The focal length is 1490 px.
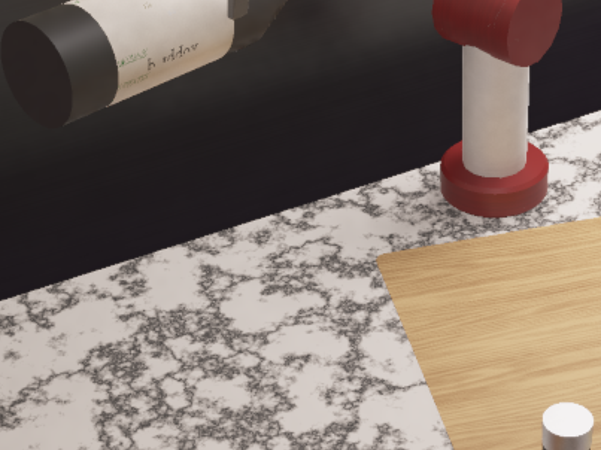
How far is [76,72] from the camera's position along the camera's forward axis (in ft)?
3.27

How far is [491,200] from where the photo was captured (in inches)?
56.88

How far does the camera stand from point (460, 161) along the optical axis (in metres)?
1.48

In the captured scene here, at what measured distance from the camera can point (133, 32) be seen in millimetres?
1027

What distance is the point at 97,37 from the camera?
1.01m

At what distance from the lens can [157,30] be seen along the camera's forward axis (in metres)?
1.04
